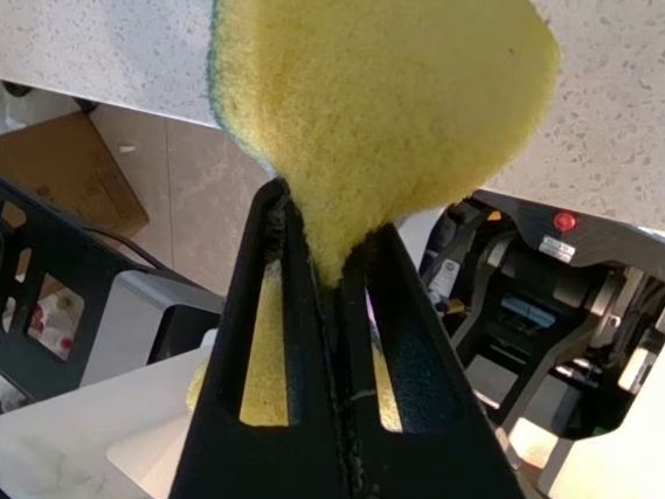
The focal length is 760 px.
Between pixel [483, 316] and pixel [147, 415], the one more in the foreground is pixel [147, 415].
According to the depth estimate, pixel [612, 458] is 1.084 metres from the camera.
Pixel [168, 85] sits 0.442 metres from the camera.
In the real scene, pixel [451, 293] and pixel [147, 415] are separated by 0.829 metres, point to point.
